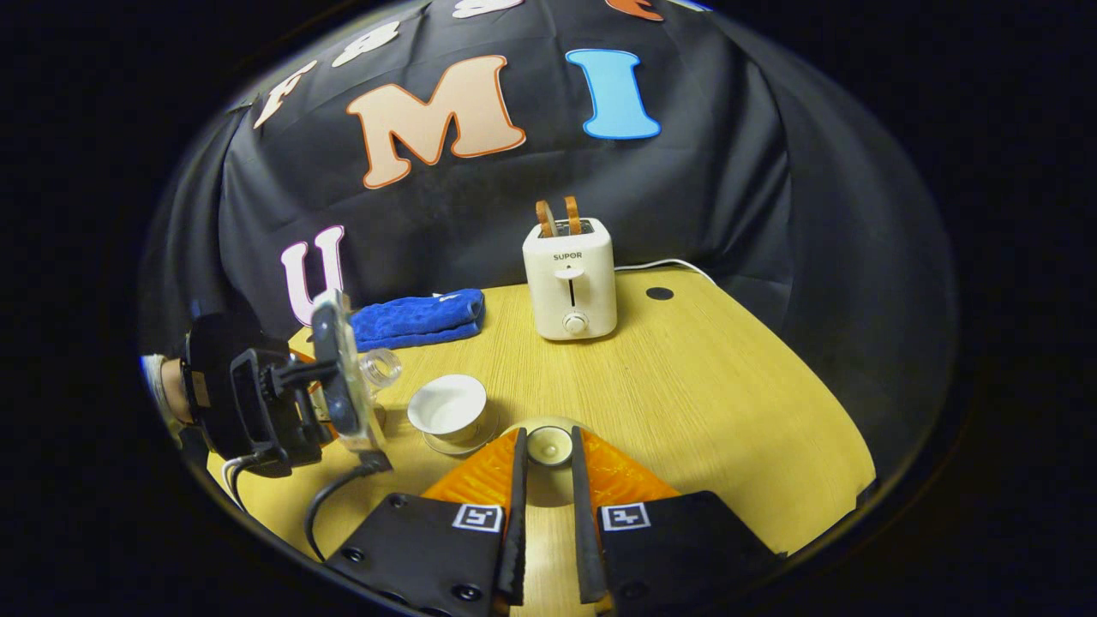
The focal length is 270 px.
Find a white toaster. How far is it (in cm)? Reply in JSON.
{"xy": [569, 260], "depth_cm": 34.3}
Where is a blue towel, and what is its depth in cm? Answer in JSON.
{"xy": [409, 322], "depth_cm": 49.3}
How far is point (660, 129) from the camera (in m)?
0.412
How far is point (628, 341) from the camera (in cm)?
39.4
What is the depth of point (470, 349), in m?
0.442
